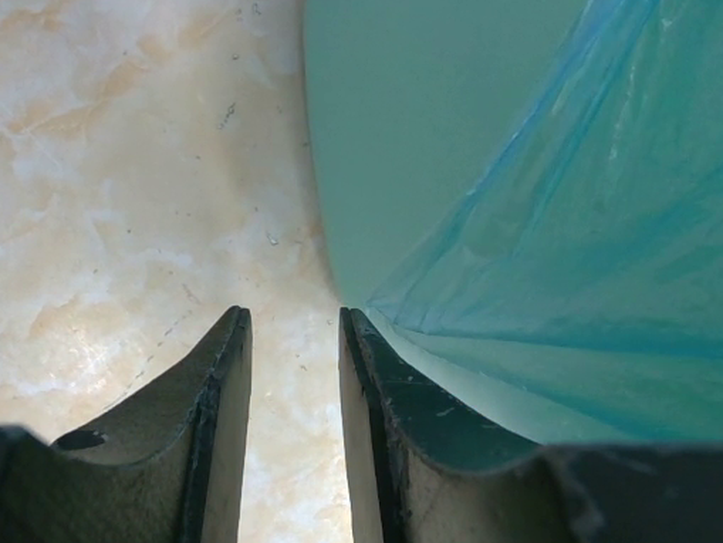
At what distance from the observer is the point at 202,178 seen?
0.742 ft

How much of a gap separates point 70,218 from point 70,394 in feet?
0.22

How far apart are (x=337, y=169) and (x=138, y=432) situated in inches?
7.09

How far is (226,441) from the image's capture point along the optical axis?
0.385ft

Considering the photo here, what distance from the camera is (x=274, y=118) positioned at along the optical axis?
23.6 centimetres

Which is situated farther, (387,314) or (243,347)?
(387,314)

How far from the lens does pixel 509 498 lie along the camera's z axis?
4.5 cm

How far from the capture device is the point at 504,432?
0.285ft

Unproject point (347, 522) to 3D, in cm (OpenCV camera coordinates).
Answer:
(-0.8, 11.9, 29.7)

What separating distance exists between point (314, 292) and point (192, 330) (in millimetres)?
54

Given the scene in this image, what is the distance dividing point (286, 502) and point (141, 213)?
0.479 feet

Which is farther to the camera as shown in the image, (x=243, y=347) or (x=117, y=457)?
(x=243, y=347)

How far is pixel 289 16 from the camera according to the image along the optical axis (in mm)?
229

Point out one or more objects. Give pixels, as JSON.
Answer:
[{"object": "trash bin", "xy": [422, 91]}]

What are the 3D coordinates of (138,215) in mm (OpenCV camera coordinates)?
(-82, -21, 217)

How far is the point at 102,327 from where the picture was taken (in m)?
0.22

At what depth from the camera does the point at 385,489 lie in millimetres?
88

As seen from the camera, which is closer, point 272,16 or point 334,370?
point 272,16
